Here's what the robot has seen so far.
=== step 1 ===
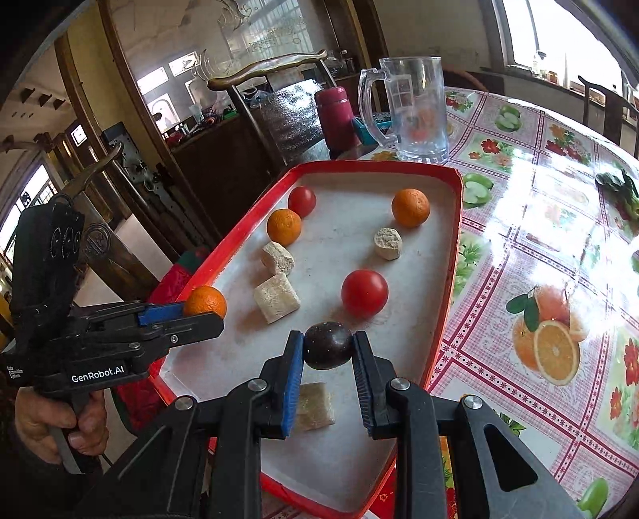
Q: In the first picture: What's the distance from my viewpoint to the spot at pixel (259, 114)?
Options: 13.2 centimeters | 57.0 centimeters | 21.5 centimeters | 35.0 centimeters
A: 57.0 centimeters
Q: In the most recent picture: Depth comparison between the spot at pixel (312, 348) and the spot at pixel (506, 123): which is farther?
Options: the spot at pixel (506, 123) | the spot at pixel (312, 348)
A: the spot at pixel (506, 123)
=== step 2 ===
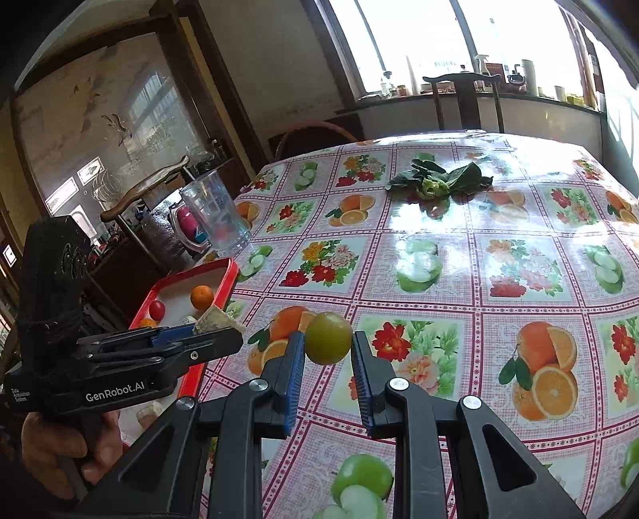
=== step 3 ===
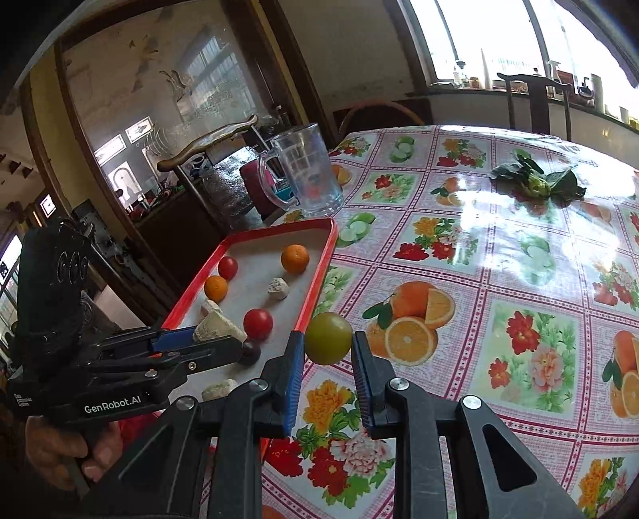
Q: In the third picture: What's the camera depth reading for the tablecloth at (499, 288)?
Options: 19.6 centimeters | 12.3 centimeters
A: 19.6 centimeters
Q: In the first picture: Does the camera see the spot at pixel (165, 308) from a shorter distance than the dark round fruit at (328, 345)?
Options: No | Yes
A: No
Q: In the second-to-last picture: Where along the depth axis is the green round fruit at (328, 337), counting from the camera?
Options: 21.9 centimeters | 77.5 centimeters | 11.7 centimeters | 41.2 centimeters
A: 11.7 centimeters
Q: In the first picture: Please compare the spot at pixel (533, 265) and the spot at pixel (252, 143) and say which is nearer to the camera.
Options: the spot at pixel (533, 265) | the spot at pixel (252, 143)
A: the spot at pixel (533, 265)
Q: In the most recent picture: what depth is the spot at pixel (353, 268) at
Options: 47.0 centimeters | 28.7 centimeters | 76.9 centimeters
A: 28.7 centimeters
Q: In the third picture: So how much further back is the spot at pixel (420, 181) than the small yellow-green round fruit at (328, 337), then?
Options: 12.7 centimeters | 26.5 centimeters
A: 26.5 centimeters
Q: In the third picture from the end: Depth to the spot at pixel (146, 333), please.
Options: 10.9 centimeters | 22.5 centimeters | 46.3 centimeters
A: 10.9 centimeters
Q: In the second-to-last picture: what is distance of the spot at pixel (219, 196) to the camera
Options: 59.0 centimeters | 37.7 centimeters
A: 37.7 centimeters
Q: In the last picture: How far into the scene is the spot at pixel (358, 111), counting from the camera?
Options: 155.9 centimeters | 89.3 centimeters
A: 155.9 centimeters
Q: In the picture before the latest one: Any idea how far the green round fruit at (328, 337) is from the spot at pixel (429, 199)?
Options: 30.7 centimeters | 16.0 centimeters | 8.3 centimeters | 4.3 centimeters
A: 30.7 centimeters
